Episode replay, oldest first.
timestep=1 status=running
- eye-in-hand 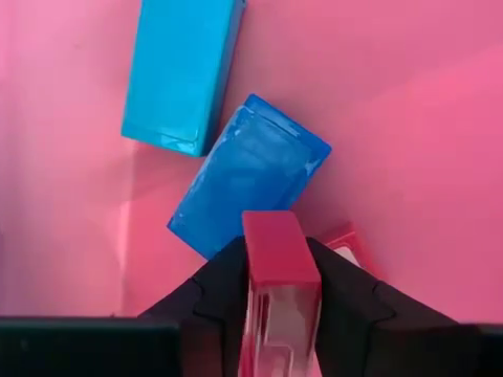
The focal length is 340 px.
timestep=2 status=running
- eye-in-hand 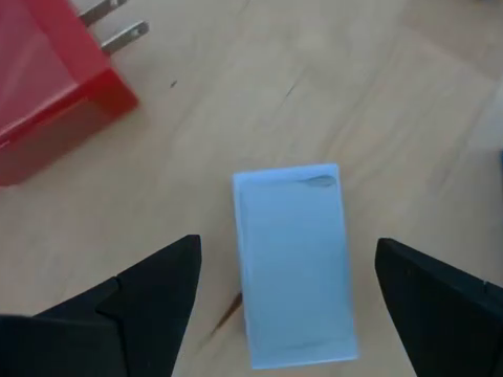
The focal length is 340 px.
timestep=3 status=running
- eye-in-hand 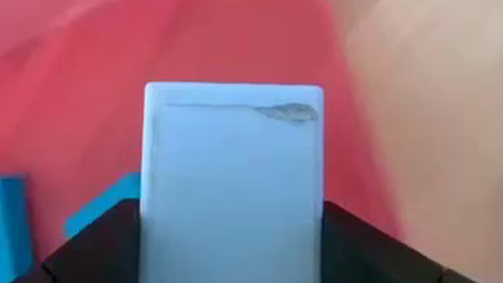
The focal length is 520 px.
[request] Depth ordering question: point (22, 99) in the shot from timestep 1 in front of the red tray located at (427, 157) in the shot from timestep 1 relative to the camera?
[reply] No.
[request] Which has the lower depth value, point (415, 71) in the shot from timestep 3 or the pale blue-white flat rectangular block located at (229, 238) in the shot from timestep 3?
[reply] The pale blue-white flat rectangular block located at (229, 238) in the shot from timestep 3.
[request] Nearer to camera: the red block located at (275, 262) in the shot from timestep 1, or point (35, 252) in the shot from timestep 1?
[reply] The red block located at (275, 262) in the shot from timestep 1.
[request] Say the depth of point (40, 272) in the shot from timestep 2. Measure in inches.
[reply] Around 4.7 in.
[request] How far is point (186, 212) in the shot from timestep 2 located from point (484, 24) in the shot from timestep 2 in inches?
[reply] Around 5.5 in.
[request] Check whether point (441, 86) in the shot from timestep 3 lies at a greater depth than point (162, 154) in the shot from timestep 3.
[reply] Yes.
